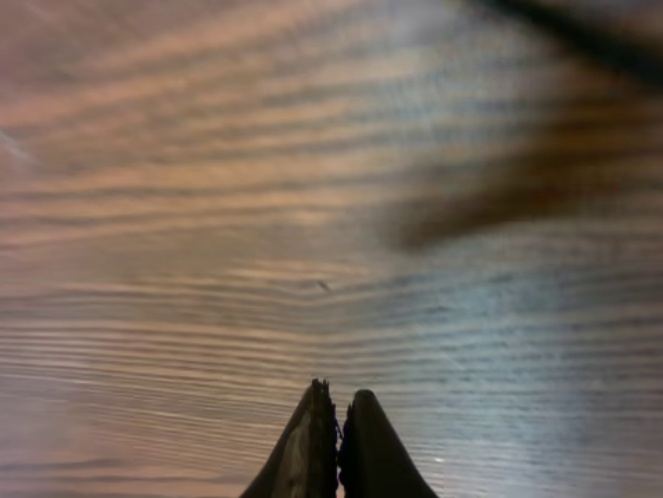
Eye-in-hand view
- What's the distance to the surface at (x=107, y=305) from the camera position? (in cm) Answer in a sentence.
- The surface at (x=107, y=305) is at a depth of 17.2 cm.
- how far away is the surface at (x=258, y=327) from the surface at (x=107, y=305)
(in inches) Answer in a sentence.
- From the surface at (x=107, y=305) to the surface at (x=258, y=327) it is 2.5 in.
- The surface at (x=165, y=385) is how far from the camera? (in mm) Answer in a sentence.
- The camera is separated from the surface at (x=165, y=385) by 181 mm.
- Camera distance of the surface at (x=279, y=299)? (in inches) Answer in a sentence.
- The surface at (x=279, y=299) has a depth from the camera of 5.6 in.
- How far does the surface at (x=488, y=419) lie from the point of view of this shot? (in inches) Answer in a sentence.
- The surface at (x=488, y=419) sits 5.2 in from the camera.
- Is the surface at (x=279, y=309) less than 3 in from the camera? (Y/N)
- N.
